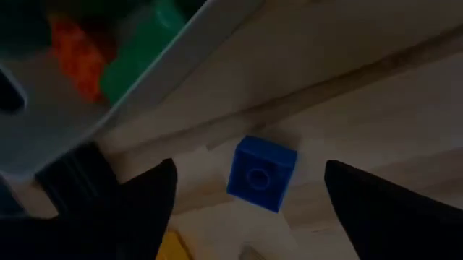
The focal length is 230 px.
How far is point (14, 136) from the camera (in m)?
0.117
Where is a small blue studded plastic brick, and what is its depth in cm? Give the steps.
Location: (264, 161)
Edges: (249, 201), (271, 142)
Size in the image = √((271 − 249)² + (201 − 142)²) = 63 px
True size ≈ 3.6 cm
Depth = focal length × true size ÷ size in the image = 230 × 3.6 ÷ 63 = 13.1 cm
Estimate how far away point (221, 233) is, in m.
0.183
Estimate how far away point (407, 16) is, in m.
0.100
